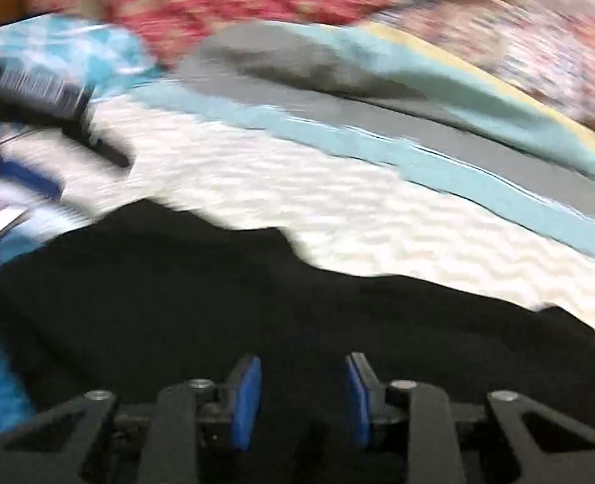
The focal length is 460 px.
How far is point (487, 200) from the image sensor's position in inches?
17.88

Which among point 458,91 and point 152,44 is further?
point 152,44

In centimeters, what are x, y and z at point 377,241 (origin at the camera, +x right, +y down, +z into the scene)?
(6.5, -0.1, 37.4)

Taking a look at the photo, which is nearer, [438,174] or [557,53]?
[438,174]

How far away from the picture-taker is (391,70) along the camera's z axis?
0.693 metres

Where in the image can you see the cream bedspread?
(372,203)

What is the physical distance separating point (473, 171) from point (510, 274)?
0.190 metres

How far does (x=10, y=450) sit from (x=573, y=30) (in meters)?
0.972

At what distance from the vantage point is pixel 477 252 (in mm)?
375

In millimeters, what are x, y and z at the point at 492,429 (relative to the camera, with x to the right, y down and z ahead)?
(37, 35, 78)

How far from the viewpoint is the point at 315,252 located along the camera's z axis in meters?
0.349

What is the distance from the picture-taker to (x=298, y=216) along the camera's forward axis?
0.382 metres

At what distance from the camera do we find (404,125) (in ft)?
1.985

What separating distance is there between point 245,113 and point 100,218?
1.021 feet

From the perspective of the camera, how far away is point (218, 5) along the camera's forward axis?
835 millimetres

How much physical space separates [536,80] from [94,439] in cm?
71.0

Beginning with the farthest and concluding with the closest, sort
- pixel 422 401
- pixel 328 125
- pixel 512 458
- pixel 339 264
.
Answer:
pixel 328 125 > pixel 339 264 > pixel 422 401 > pixel 512 458

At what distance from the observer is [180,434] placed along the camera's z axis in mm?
73
